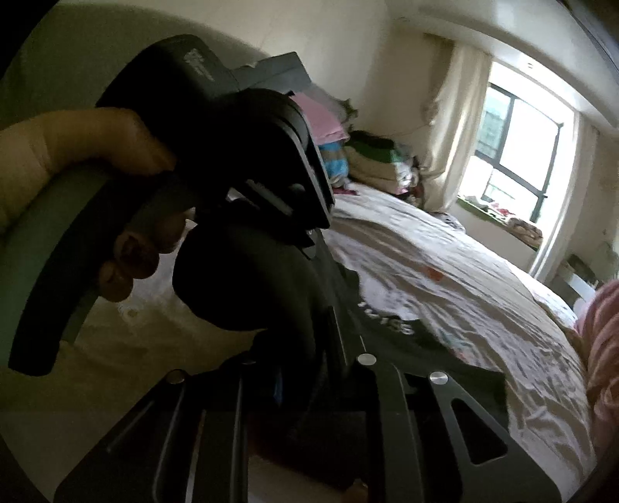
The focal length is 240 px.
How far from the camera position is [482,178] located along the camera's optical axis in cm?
246.8

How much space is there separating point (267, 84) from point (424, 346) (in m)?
0.321

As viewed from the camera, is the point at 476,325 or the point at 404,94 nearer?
the point at 476,325

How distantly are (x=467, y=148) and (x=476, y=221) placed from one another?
0.816 m

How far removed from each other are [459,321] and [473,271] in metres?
0.446

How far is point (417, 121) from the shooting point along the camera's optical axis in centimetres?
213.2

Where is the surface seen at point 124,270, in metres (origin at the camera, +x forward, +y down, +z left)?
(0.065, 0.006, 0.064)

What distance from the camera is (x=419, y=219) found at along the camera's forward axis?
114.7 cm

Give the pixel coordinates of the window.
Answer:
(514, 154)

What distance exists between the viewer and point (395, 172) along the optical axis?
1.553 m

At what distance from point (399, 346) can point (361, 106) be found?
8.083 ft

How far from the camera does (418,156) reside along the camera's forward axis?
2.231m

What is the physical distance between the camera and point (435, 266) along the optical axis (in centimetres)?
56.0

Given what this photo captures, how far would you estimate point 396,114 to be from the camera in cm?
222.5

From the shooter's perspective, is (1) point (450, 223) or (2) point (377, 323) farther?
(1) point (450, 223)

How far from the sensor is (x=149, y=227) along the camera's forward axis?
0.234 feet

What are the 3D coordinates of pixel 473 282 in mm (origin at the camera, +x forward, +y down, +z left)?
(582, 83, -496)

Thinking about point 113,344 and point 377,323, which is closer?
point 113,344
